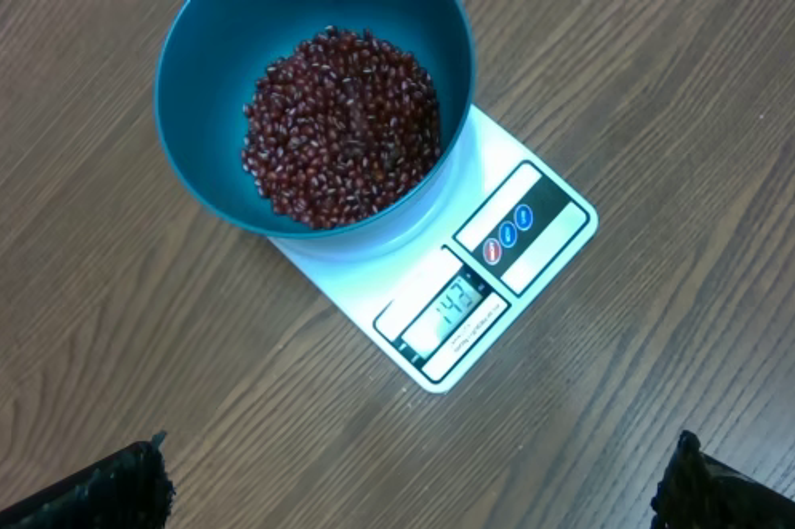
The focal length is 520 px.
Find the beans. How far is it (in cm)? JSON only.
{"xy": [341, 130], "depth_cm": 30.4}
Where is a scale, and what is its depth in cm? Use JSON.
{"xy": [467, 262], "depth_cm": 32.1}
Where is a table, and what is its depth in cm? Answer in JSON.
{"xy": [741, 160], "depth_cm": 32.6}
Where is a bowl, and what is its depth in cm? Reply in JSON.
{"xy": [197, 111], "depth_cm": 29.5}
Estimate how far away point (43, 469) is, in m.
0.358
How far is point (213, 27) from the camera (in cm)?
29.0
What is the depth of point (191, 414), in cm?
34.9
